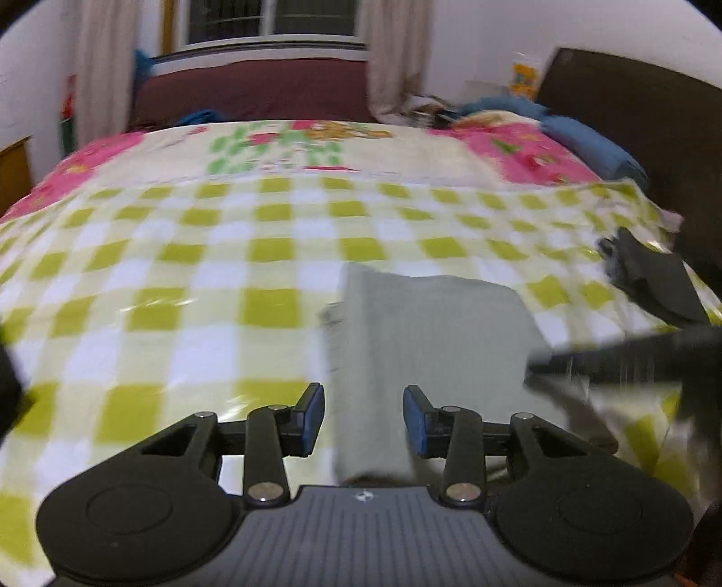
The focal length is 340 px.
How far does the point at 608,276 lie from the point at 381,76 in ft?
6.443

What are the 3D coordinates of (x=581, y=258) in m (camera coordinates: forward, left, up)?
(0.497, -0.381, 0.096)

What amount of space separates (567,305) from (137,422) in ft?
1.478

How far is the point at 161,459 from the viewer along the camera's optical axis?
63 mm

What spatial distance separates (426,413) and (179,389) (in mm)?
195

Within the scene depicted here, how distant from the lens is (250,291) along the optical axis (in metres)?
0.316

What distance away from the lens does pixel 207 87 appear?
1.616 metres

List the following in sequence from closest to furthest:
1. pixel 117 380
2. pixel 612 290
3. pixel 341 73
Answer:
pixel 117 380, pixel 612 290, pixel 341 73

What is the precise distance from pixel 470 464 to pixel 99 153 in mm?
1234

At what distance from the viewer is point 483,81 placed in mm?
1883

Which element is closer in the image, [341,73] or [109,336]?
[109,336]

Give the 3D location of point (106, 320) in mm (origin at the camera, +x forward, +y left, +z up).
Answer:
(254, 249, -6)

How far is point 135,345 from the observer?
241mm

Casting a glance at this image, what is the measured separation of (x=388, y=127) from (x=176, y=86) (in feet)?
5.279

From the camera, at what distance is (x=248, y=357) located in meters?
0.253

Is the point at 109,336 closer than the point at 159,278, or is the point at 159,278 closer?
the point at 109,336

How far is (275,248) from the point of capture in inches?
15.49

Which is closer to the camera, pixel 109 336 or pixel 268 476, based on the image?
pixel 268 476

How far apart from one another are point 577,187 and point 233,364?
33.27 inches

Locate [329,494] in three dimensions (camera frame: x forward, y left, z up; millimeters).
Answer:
(60, 7, -36)

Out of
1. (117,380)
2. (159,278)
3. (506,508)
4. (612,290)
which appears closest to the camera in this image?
(506,508)

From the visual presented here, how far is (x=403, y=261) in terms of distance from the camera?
40.5 cm

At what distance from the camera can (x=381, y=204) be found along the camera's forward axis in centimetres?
53.1
